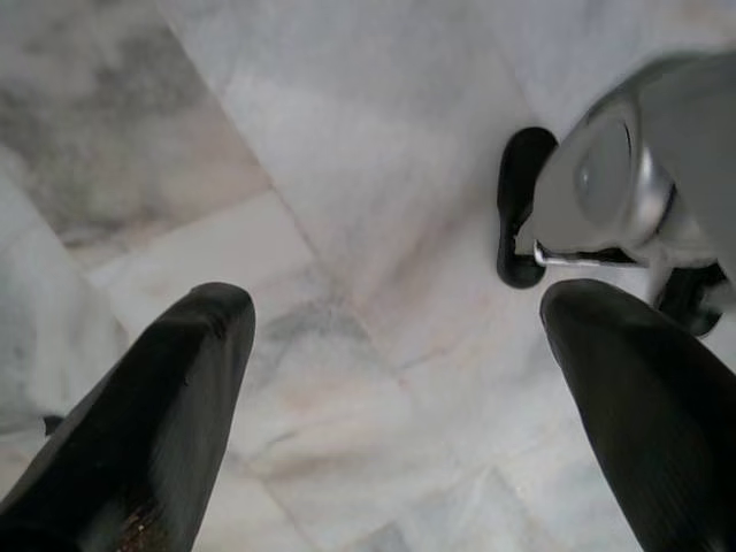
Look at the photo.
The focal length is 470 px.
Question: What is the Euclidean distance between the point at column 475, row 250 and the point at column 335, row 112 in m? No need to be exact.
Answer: 0.24 m

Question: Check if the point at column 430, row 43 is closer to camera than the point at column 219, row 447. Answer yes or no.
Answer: no

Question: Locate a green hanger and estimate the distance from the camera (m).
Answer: The camera can't see the green hanger from here.

